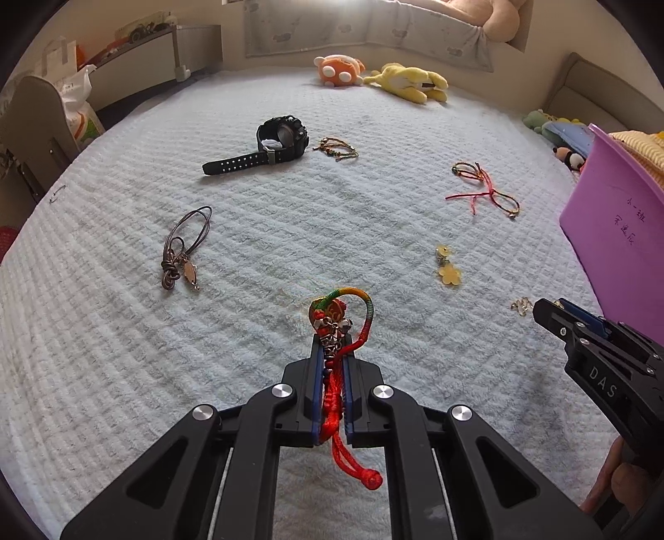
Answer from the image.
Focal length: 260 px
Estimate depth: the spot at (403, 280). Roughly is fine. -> 191 mm.
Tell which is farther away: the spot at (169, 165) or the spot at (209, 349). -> The spot at (169, 165).
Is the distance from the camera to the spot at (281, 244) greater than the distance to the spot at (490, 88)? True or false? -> False.
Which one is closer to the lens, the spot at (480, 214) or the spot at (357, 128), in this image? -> The spot at (480, 214).
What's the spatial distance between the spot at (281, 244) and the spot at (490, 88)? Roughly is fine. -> 1426 mm.
